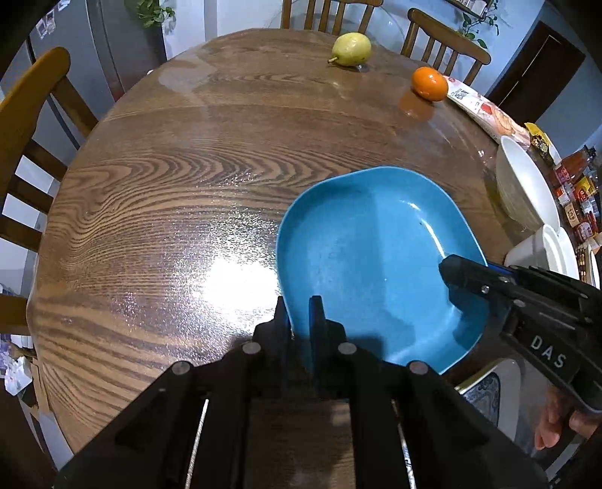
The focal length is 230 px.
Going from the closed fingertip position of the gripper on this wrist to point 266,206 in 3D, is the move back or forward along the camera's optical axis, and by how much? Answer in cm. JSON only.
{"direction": "forward", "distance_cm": 2.6}

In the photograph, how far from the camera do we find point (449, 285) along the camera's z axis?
5.20 inches

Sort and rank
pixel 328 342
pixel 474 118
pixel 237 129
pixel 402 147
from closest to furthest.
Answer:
1. pixel 328 342
2. pixel 237 129
3. pixel 402 147
4. pixel 474 118

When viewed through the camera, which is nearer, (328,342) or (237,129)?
(328,342)

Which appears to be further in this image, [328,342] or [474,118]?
[474,118]

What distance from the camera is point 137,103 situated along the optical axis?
0.185 m

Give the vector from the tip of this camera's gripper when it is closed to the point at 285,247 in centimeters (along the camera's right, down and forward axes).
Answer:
(-0.9, -3.4, -0.6)

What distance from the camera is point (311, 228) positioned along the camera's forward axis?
5.41 inches

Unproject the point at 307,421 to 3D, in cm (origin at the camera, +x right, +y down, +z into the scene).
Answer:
(0.3, 10.5, 10.8)

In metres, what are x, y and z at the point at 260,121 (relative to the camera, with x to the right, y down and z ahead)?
(-0.039, -0.115, 0.189)

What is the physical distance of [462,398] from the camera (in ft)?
0.151

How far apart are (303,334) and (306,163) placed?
0.418 ft

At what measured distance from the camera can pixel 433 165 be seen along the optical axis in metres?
0.206

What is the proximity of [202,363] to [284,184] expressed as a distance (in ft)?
0.434

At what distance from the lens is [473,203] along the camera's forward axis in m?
0.198

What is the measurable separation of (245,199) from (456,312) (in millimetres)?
164

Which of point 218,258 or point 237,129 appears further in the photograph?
point 237,129

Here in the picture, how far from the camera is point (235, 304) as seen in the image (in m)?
0.127

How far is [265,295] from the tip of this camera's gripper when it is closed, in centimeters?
2.2

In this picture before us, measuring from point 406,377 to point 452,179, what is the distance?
8.74 inches

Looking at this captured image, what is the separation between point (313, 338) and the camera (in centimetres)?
8.6

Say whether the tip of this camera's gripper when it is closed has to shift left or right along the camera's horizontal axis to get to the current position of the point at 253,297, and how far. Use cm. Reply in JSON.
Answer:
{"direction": "left", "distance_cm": 2.8}

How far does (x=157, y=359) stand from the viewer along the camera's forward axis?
0.354ft

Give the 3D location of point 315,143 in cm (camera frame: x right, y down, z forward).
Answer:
(1.2, -8.8, 18.6)

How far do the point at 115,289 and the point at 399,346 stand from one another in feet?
0.618

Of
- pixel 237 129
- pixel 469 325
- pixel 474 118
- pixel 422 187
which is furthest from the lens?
pixel 474 118

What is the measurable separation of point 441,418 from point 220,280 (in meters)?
0.128
